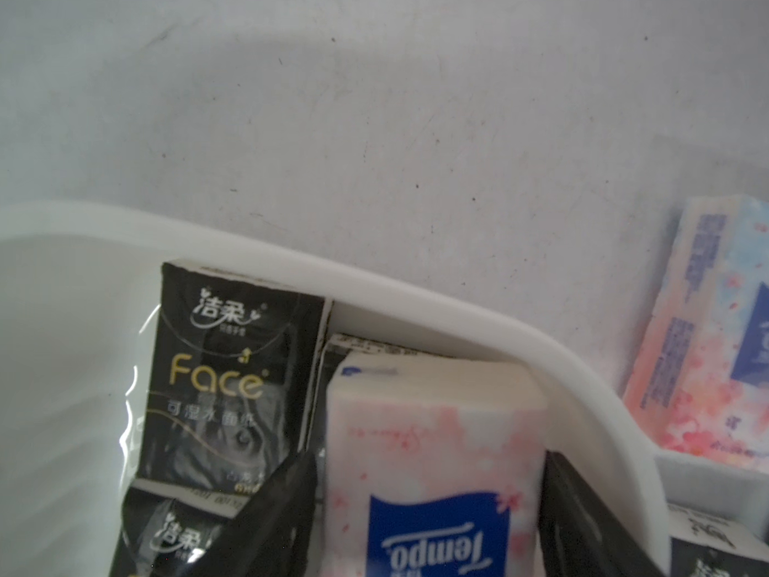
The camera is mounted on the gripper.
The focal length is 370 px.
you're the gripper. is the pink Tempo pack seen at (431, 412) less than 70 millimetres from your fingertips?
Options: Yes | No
Yes
